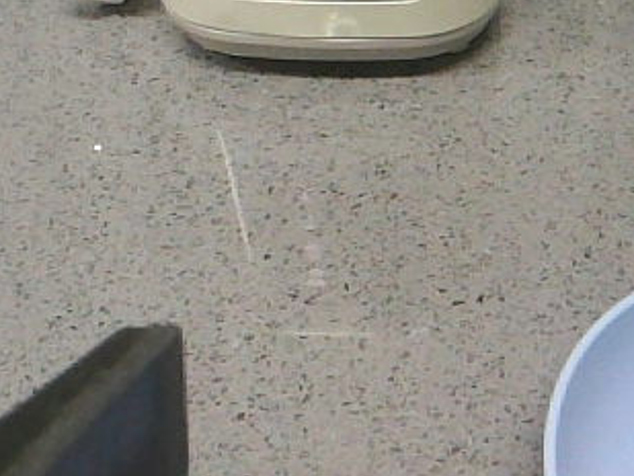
What's the length of the vector from the surface at [296, 163] to the surface at [265, 124] (centimetres)? Use a full sentence.
The distance from the surface at [296, 163] to the surface at [265, 124] is 2.8cm.
What's the distance to the surface at [265, 124] from the camera position (centimetres)? Tell me briefly.
The surface at [265, 124] sits 41.7cm from the camera.
Camera-to-surface at [115, 253] range (centimetres)? Use a full sentence.
By my estimate, the surface at [115, 253] is 37.6cm from the camera.
Distance, the surface at [224, 236] to the surface at [573, 103] (centimetres)? Use a full sentence.
Taking depth into account, the surface at [224, 236] and the surface at [573, 103] are 15.5cm apart.
depth of the surface at [120, 150]
Report lengths in centimetres. Tell me briefly.
The surface at [120, 150] appears at a camera distance of 41.3cm.
